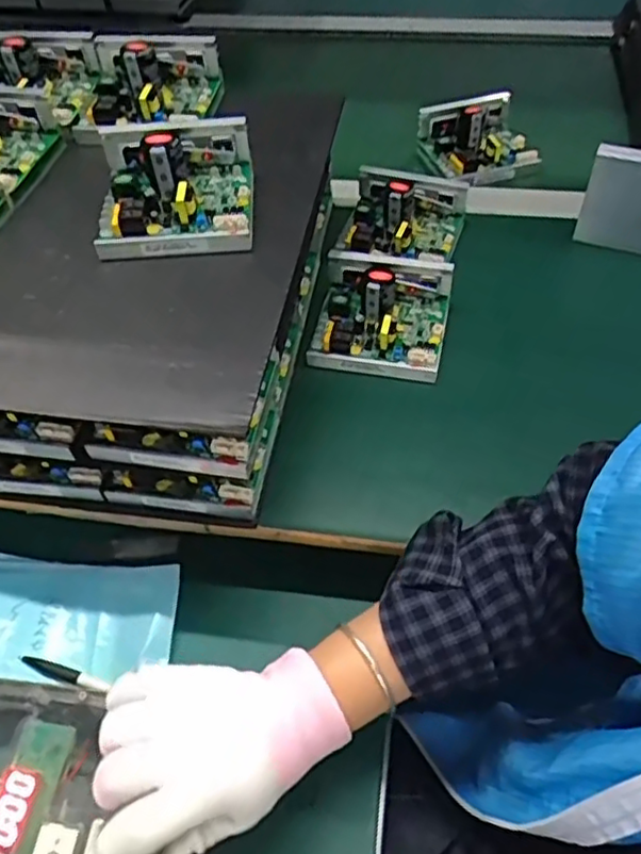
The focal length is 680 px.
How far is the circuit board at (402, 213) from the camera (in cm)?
68.1
